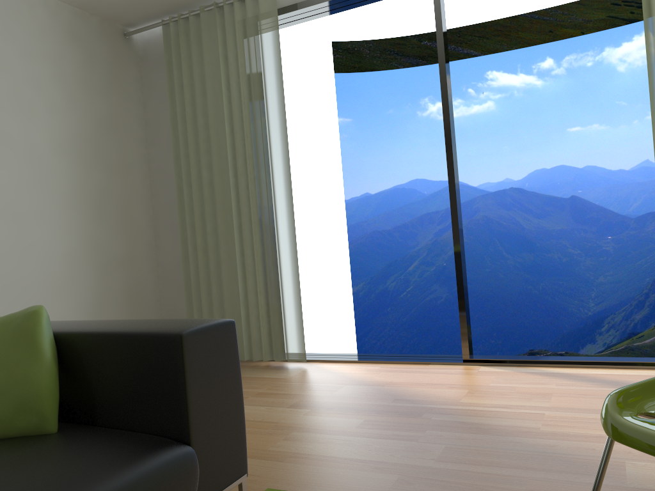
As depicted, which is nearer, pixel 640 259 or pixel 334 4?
pixel 334 4

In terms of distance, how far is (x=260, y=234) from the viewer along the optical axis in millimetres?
3988

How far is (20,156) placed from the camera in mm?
3567

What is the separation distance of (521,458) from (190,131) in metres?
3.19

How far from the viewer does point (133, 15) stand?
167 inches

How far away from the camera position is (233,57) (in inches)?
158

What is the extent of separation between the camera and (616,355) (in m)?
8.69

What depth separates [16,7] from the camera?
362cm

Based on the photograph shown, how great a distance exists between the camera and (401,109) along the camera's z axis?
9.68 meters

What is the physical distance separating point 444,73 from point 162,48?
7.46 ft

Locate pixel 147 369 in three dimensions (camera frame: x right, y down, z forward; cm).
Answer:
(-49, 34, 153)

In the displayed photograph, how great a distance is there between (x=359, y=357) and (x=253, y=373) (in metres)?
0.73

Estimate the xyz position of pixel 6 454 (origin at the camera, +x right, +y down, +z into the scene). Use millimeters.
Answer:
(-769, 502, 1359)

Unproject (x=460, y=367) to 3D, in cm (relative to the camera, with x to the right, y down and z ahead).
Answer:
(81, 74, 344)

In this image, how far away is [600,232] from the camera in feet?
28.6

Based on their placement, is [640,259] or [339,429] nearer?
[339,429]

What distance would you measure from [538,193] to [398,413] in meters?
7.31

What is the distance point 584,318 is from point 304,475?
26.2 ft

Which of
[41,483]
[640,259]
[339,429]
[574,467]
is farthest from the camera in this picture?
[640,259]

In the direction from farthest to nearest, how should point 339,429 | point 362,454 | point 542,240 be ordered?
point 542,240 → point 339,429 → point 362,454

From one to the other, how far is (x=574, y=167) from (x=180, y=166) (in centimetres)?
677

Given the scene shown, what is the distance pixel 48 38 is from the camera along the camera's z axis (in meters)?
3.81
